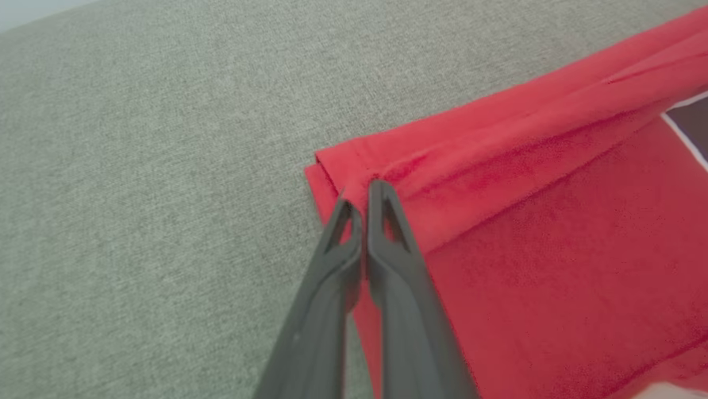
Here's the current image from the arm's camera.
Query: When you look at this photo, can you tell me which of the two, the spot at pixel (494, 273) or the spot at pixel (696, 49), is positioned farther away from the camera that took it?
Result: The spot at pixel (696, 49).
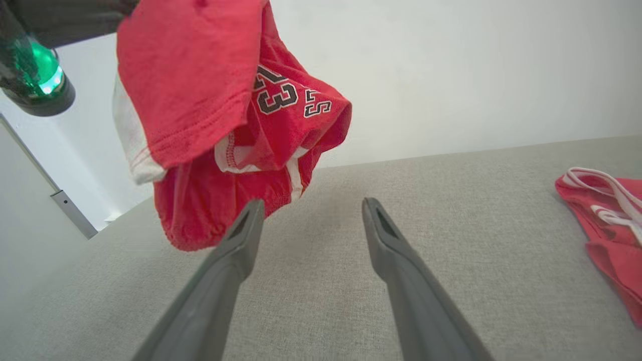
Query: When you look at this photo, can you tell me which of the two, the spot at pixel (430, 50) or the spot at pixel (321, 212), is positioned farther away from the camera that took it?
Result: The spot at pixel (430, 50).
